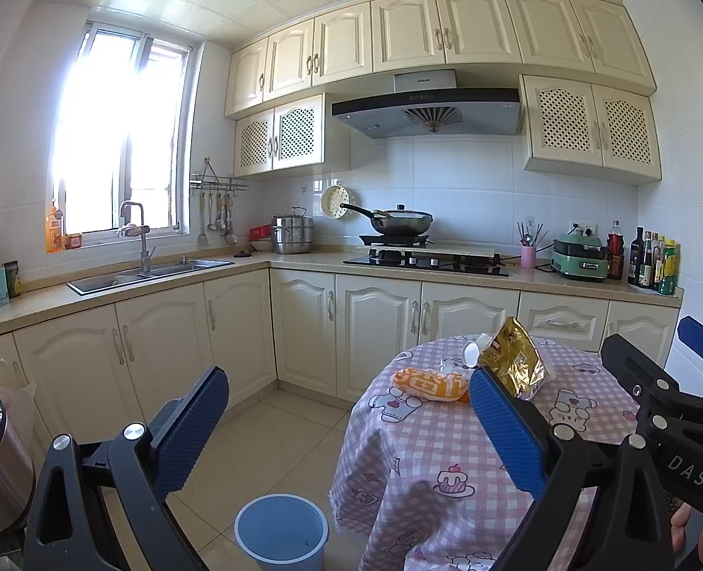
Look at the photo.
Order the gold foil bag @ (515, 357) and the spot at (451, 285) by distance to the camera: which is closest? gold foil bag @ (515, 357)
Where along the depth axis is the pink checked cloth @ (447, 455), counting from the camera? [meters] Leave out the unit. 0.33
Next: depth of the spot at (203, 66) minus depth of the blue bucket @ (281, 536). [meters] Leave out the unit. 0.79
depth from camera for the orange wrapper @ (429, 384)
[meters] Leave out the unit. 0.45
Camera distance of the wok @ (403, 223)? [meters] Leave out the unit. 1.44
